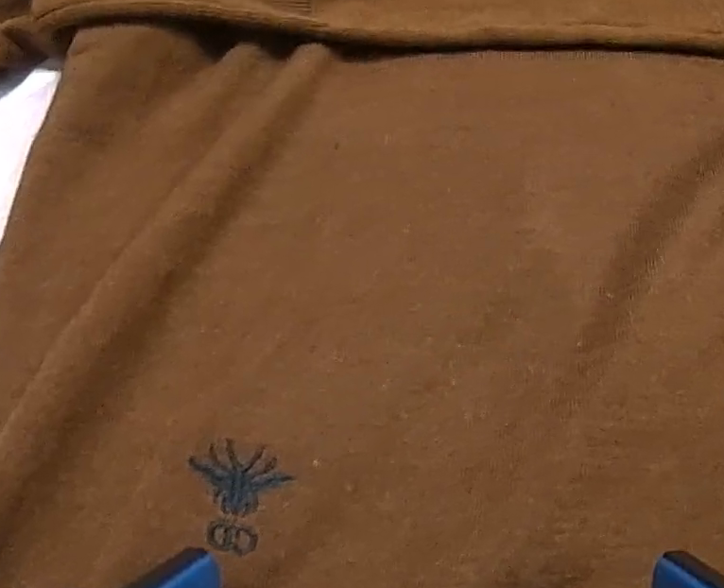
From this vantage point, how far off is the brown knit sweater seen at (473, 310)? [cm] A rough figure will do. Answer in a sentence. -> Along the camera's viewing axis, the brown knit sweater seen at (473, 310) is 20 cm out.
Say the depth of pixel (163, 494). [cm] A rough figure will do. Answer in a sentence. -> Pixel (163, 494) appears at a camera distance of 18 cm.
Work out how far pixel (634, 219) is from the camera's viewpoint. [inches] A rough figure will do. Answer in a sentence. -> Measured from the camera, pixel (634, 219) is 8 in away.
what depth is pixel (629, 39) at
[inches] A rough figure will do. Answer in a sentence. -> The z-distance from the camera to pixel (629, 39) is 9 in.
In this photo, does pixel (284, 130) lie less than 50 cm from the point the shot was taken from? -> Yes
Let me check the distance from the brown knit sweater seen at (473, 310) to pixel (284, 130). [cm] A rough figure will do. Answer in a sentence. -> The direct distance between the brown knit sweater seen at (473, 310) and pixel (284, 130) works out to 9 cm.
